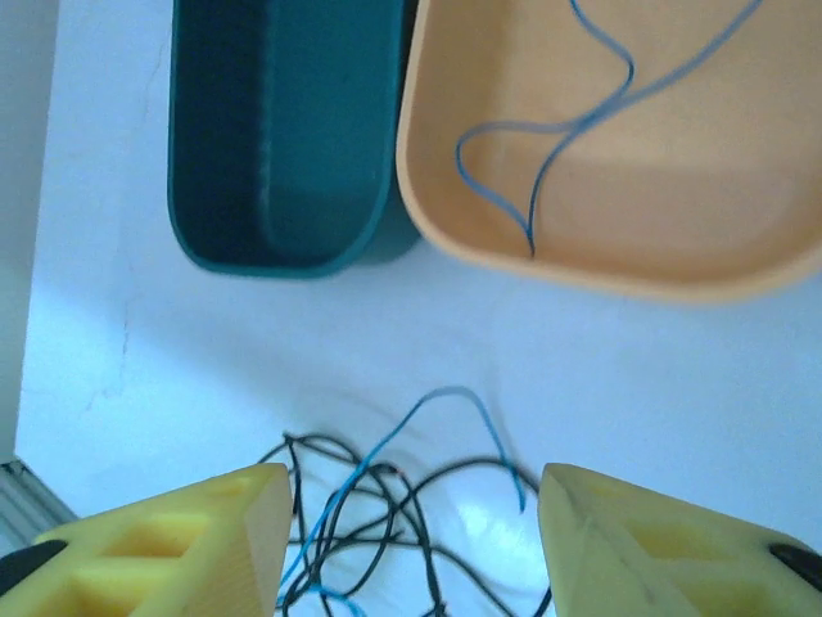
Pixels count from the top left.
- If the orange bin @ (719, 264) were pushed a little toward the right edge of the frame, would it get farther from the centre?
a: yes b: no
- a
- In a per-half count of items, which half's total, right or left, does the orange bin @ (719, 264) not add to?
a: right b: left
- b
